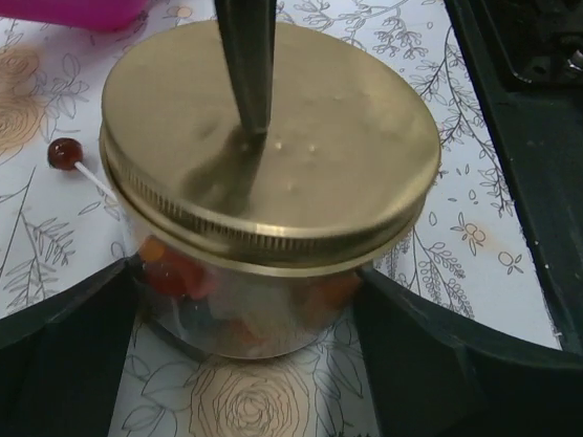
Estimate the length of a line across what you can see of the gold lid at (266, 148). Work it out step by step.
Actual span: about 7.6 cm
Edges: (100, 140), (440, 157)
Span in the image = sqrt((440 - 100)^2 + (157 - 140)^2) = 340 px
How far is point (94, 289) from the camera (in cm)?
11.1
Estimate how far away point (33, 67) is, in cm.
21.4
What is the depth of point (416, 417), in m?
0.092
